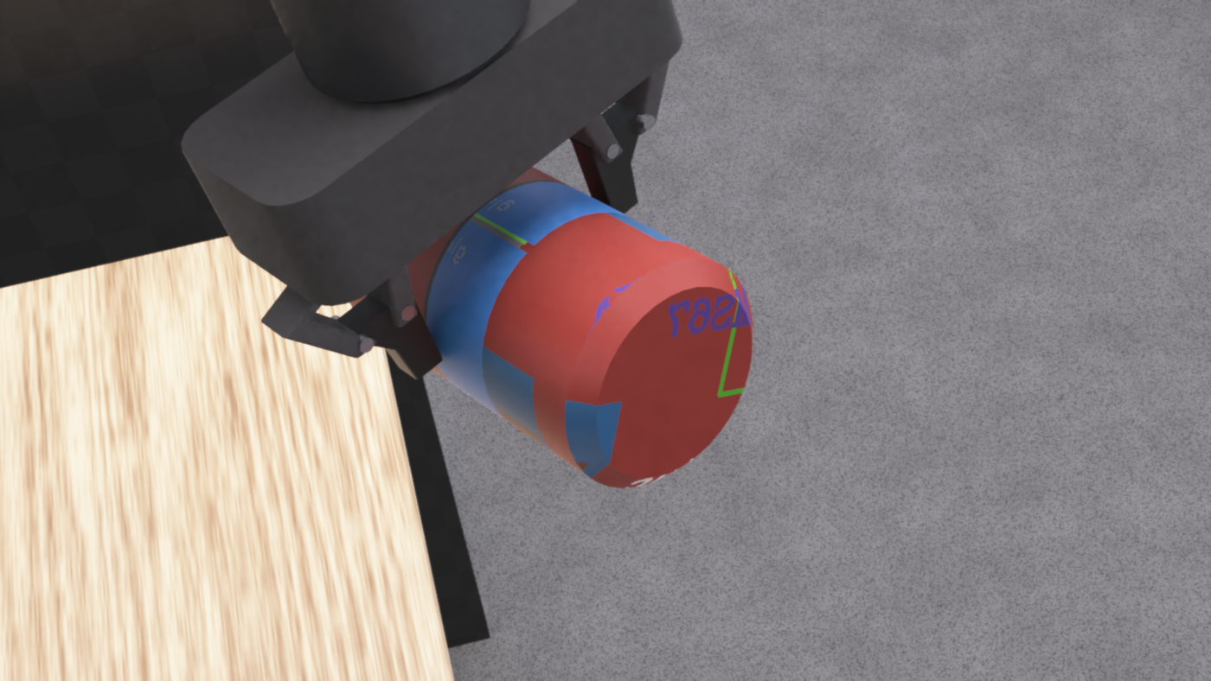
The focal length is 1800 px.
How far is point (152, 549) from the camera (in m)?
0.850
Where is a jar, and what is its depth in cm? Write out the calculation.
Position in the image: (586, 329)
Endpoints: (512, 423), (646, 226)
Size in the image = √((646 − 512)² + (423 − 226)²) = 238 px
True size ≈ 6.7 cm
Depth = focal length × true size ÷ size in the image = 1800 × 6.7 ÷ 238 = 50.7 cm
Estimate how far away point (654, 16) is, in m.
0.488
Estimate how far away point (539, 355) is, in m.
0.484
